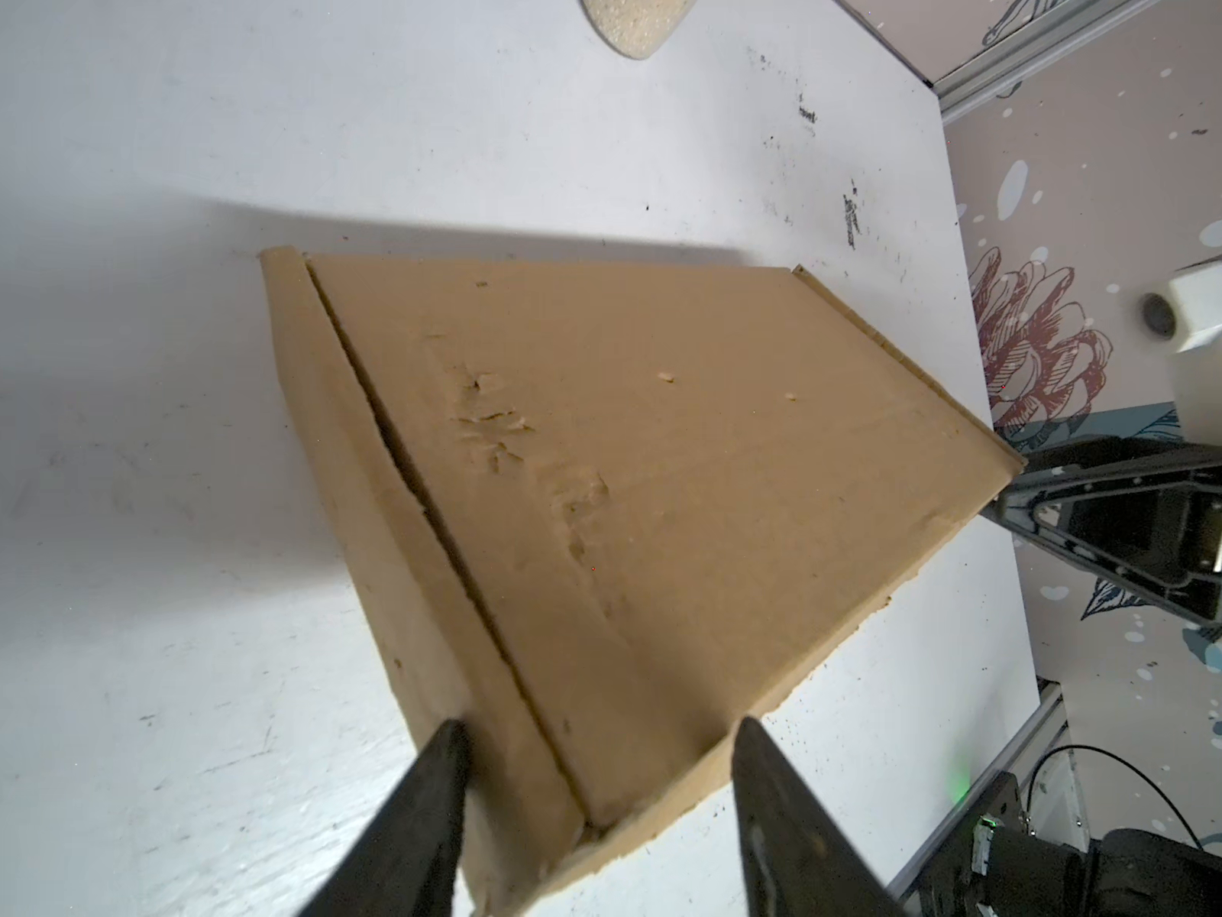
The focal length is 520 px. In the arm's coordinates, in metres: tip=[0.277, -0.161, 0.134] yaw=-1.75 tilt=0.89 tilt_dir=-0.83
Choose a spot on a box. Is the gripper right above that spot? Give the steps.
Box: at (623, 477)
Spot straight below the gripper: (594, 746)
Gap right in the image ≈ 0.030 m
Gap up in the image ≈ 0.052 m
Image right, in the arm's axes = (cos(yaw), sin(yaw)) = (cos(-1.75), sin(-1.75)) = (-0.178, -0.984)
Image up, in the arm's axes = (-sin(yaw), cos(yaw)) = (0.984, -0.178)
Move = gap right · image right + gap up · image up = 0.030 · (-0.178, -0.984) + 0.052 · (0.984, -0.178) = (0.046, -0.039) m
Target = tip + move = (0.277, -0.161) + (0.046, -0.039) = (0.323, -0.200) m
Distance to move = √(0.046² + (-0.039)²) = 0.060 m
Lined up (within 0.02 m)? 0.060 ≥ 0.02, so no
